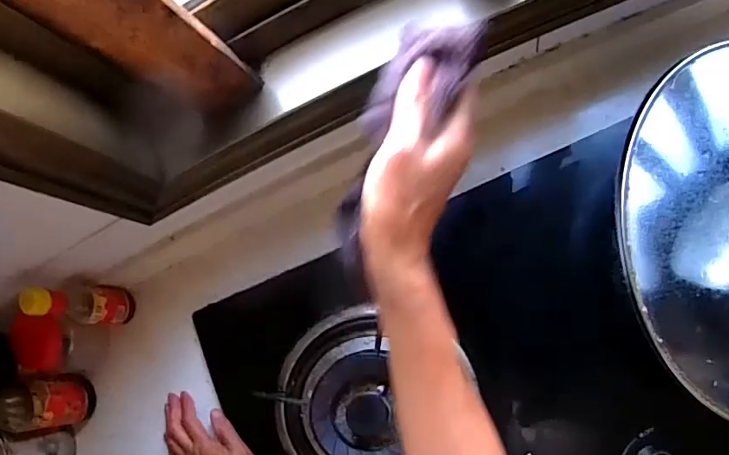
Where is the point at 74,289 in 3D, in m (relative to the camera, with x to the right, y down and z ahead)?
(-0.331, 0.070, 0.550)

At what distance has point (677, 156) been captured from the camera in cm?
48.5

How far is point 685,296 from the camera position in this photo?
1.121 ft

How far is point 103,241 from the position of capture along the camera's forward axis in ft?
1.798

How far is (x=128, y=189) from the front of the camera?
16.90 inches

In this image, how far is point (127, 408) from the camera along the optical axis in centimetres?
59.8

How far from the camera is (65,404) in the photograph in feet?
1.793

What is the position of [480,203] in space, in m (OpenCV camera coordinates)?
(0.153, -0.032, 0.693)

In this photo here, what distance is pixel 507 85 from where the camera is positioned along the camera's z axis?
1.694ft

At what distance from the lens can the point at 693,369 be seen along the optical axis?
0.335 meters

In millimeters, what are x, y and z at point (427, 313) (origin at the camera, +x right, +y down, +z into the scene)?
(38, 51, 318)

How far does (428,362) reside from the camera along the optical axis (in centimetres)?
32.2
